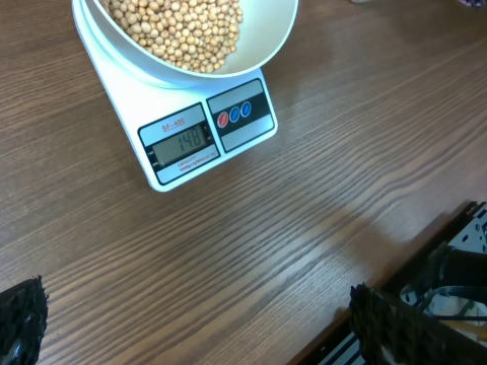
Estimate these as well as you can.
Relative to my fingertips, how far to the side is the display? A rough figure will do. The arm's lateral step to align the jaws with the display is 2 centimeters to the left.
How much more must the gripper move forward for its fingers to be level with the display? A rough figure will do. For the fingertips to be even with the display, the arm must advance 22 centimeters.
Does the end effector need a leftward or rightward shift to align with the scale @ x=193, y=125? With respect to the fingers, the scale is located on the left.
